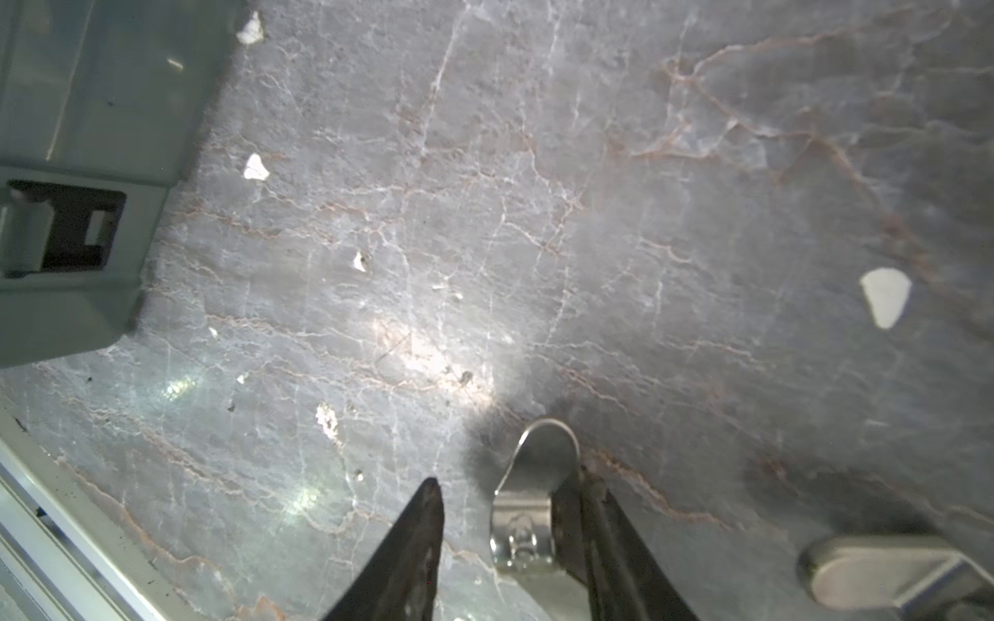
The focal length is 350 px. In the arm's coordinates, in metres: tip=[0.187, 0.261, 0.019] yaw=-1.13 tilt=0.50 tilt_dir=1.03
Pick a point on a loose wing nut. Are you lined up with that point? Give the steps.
Loose wing nut: pixel (530, 500)
Where the gripper would land: (505, 498)
Error right in the image ≈ 0.009 m
Error up in the image ≈ 0.007 m
Image right, in the arm's axes = (cos(yaw), sin(yaw)) = (cos(-1.13), sin(-1.13)) = (0.427, -0.904)
Image up, in the arm's axes = (-sin(yaw), cos(yaw)) = (0.904, 0.427)
Move = error right * image right + error up * image up = 0.009 * (0.427, -0.904) + 0.007 * (0.904, 0.427) = (0.010, -0.005) m
Target = tip + move = (0.187, 0.261) + (0.010, -0.005) = (0.197, 0.256) m
Length of the move = sqrt(0.010^2 + (-0.005)^2) = 0.011 m
Lined up (within 0.02 m)? 0.011 < 0.02, so yes
